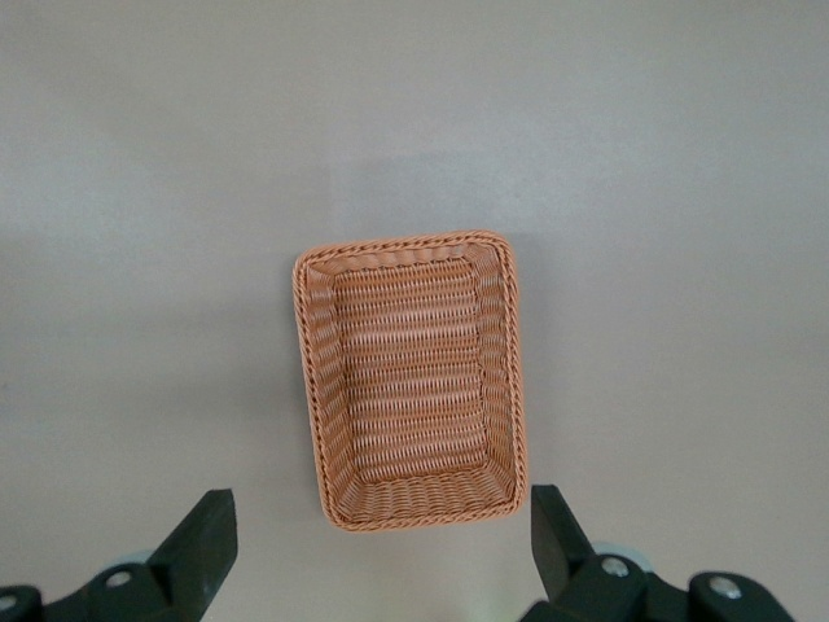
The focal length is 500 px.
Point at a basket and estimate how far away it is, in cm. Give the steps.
Pixel: (407, 320)
Endpoints: (400, 239), (430, 524)
Apparent size = √((430 - 400)² + (524 - 239)²) = 287 px
Real size ≈ 33.9 cm
Depth = focal length · real size / apparent size = 500 · 33.9 / 287 = 59.1 cm
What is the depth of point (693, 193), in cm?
60.1
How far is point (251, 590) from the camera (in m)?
0.670
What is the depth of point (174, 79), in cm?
57.3
